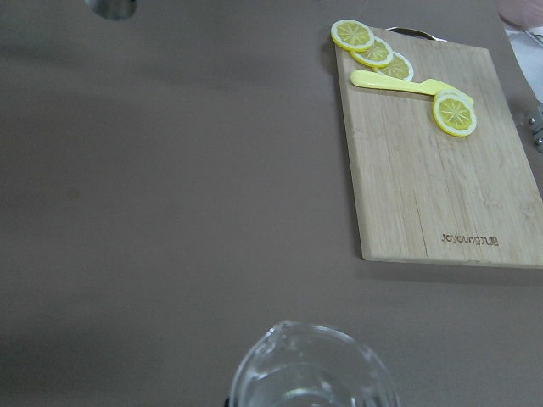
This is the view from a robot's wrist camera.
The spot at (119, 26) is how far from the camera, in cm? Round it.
Roughly 45cm
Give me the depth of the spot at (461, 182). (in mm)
Roughly 450mm
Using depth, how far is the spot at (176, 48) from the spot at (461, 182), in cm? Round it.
Roughly 37cm
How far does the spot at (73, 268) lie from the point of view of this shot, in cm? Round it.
Roughly 33cm
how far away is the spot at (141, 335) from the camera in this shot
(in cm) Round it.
Roughly 32cm
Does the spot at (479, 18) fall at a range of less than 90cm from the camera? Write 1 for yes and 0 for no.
1
